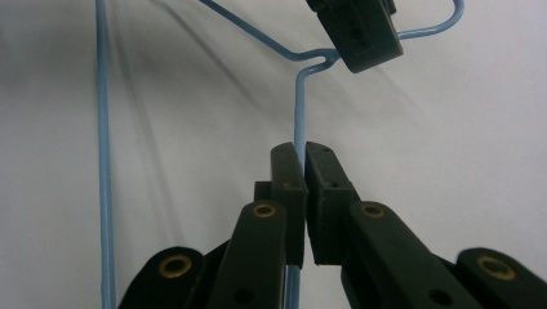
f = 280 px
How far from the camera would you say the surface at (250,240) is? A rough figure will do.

I'd estimate 6 centimeters.

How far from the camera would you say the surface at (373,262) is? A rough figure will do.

I'd estimate 6 centimeters.

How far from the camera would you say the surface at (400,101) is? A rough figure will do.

I'd estimate 20 centimeters.

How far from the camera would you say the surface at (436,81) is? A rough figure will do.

I'd estimate 21 centimeters.

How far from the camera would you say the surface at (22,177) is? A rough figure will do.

I'd estimate 15 centimeters.

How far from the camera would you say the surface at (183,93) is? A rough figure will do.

I'd estimate 18 centimeters.

